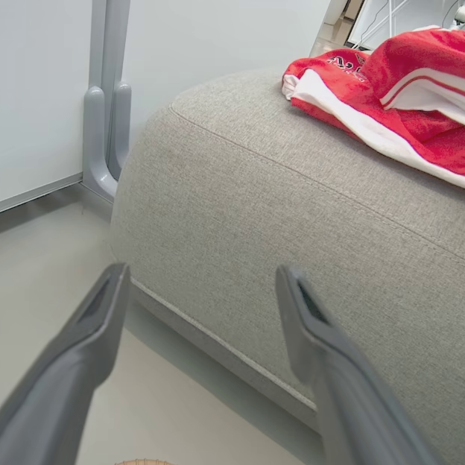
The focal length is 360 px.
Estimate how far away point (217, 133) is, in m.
0.352
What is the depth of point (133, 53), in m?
0.629
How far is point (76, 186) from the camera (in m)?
0.772
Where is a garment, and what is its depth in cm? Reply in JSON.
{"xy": [431, 97], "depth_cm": 30.9}
